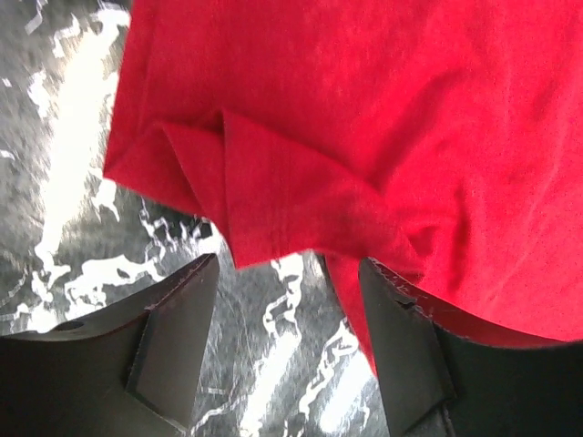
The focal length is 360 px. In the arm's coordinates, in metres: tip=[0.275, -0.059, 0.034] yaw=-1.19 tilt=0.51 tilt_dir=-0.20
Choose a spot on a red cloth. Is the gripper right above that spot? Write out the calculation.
Red cloth: pixel (405, 134)
Where the gripper would land: (283, 258)
Gap right in the image ≈ 0.060 m
Gap up in the image ≈ 0.049 m
Image right, in the arm's axes = (cos(yaw), sin(yaw)) = (cos(-1.19), sin(-1.19)) = (0.372, -0.928)
Image up, in the arm's axes = (-sin(yaw), cos(yaw)) = (0.928, 0.372)
Move = gap right · image right + gap up · image up = 0.060 · (0.372, -0.928) + 0.049 · (0.928, 0.372) = (0.068, -0.037) m
Goal = tip + move = (0.275, -0.059) + (0.068, -0.037) = (0.343, -0.096) m
Length of the move = √(0.068² + (-0.037)²) = 0.077 m
Lined up (within 0.02 m)? 0.077 ≥ 0.02, so no
